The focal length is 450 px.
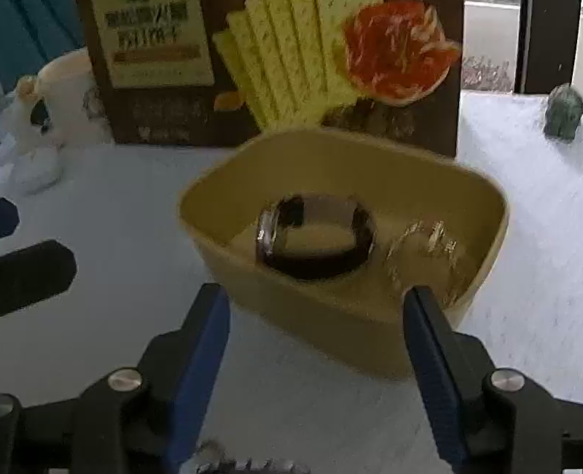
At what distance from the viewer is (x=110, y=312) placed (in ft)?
0.848

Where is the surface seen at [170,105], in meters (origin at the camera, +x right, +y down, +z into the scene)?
(-0.108, -0.113, 0.372)

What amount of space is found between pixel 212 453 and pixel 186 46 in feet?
0.959

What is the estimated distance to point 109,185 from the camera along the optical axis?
36.7 centimetres

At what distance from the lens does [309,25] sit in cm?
29.3

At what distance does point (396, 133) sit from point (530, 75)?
295 mm

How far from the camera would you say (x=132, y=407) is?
0.075m

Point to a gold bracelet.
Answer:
(427, 251)

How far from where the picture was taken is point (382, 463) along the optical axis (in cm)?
17.4

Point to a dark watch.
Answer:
(314, 236)

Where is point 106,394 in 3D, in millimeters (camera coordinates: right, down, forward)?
(-34, 30, 75)

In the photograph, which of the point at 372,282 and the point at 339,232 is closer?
the point at 372,282

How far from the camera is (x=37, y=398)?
212 mm

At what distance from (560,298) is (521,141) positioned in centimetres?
17.6

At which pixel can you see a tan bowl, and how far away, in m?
(299, 316), 0.207 m

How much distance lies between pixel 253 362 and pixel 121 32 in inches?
11.41

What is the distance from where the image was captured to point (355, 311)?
0.173 metres

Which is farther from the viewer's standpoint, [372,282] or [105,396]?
[372,282]

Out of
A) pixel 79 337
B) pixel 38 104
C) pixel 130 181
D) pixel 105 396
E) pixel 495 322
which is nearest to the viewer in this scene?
pixel 105 396

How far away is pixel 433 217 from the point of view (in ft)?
0.850
